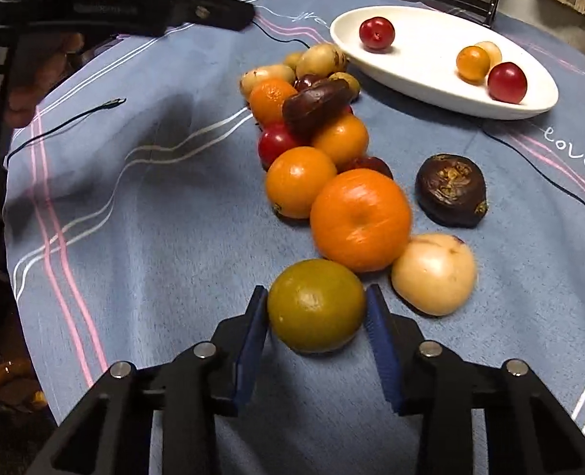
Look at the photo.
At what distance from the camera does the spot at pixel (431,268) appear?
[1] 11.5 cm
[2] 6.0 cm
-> [1]
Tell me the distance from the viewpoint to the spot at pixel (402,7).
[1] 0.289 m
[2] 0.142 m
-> [1]
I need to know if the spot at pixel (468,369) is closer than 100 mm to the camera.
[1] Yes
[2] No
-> [1]
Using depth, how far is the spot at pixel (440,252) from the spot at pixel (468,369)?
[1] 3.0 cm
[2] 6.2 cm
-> [2]
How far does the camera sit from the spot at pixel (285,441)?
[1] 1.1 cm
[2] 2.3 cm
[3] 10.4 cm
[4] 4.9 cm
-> [3]
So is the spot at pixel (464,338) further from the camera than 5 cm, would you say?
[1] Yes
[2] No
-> [1]
